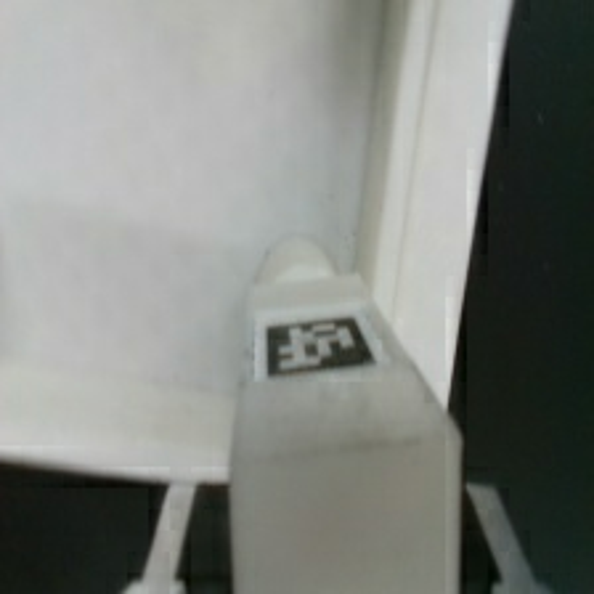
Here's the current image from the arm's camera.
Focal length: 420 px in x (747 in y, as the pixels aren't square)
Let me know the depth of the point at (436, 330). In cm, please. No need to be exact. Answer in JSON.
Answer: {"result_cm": 13}
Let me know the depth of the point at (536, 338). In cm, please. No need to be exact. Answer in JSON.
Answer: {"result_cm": 17}
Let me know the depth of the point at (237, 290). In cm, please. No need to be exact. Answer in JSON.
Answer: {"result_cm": 15}
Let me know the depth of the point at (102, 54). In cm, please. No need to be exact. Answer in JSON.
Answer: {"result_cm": 13}
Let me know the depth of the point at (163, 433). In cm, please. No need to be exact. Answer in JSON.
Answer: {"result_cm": 13}
